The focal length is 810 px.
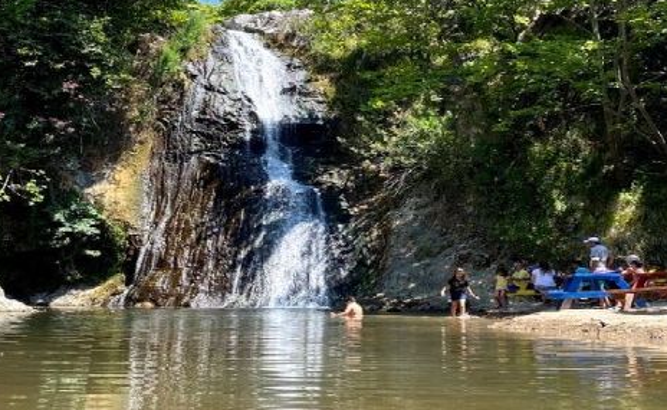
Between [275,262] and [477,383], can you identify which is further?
[275,262]

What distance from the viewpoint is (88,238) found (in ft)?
80.6

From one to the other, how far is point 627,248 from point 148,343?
1294 cm

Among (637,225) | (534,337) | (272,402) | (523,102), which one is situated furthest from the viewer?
(523,102)

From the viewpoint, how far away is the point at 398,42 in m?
23.8

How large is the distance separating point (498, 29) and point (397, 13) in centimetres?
300

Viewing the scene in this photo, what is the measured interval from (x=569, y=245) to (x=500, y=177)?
304cm

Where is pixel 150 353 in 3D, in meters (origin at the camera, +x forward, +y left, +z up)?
(8.62, 1.91, -1.54)

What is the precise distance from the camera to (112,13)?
2735 cm

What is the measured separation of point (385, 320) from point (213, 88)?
1415cm

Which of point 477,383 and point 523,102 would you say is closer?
point 477,383

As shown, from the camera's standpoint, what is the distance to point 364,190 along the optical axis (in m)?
24.6

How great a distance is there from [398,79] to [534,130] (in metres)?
4.08

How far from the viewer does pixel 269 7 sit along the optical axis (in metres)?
43.0

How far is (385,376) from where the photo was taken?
6624mm

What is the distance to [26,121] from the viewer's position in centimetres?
2534

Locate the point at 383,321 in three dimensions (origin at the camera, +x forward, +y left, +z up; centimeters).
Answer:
(1504, -93, -216)

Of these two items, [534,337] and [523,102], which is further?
[523,102]

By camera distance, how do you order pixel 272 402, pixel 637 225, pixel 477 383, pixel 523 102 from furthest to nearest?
pixel 523 102, pixel 637 225, pixel 477 383, pixel 272 402

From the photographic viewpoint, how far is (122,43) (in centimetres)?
2690

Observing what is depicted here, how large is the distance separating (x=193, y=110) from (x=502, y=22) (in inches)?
417

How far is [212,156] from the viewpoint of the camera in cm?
2610

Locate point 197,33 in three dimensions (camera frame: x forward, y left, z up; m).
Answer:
(28.32, 4.71, 5.96)
